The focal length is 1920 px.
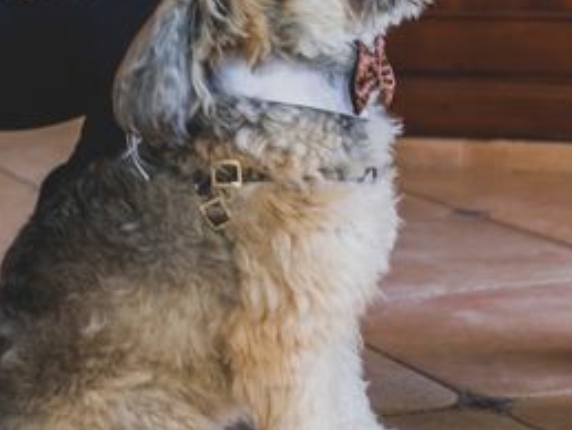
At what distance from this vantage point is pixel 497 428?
7.65 feet

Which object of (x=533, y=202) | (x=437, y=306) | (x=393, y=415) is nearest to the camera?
(x=393, y=415)

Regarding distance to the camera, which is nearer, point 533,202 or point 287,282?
point 287,282

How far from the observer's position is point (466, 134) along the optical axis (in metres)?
4.38

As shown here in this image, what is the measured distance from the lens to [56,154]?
4.60 m

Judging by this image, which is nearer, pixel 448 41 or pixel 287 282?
pixel 287 282

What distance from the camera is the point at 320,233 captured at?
1.93m

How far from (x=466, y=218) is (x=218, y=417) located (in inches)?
68.4

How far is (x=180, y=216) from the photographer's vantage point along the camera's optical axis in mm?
1956

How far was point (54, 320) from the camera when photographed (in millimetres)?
1989

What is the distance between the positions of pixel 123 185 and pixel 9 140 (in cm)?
290

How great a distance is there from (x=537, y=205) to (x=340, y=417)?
1.91 metres

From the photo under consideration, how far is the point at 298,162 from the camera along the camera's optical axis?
195cm

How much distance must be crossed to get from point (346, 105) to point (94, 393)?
1.30ft

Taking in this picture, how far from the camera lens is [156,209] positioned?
6.44ft

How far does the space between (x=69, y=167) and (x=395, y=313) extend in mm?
751

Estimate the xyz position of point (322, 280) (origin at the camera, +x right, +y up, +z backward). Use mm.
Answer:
(37, -65, -1924)

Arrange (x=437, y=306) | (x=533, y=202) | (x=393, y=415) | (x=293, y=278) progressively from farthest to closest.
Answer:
(x=533, y=202)
(x=437, y=306)
(x=393, y=415)
(x=293, y=278)

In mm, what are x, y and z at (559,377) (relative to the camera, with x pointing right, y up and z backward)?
(364, -217, -2549)

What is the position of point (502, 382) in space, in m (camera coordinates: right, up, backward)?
(0.29, -0.22, -2.54)

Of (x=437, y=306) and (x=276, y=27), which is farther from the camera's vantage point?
(x=437, y=306)

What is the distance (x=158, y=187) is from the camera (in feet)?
6.46

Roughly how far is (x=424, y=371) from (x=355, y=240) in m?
0.69
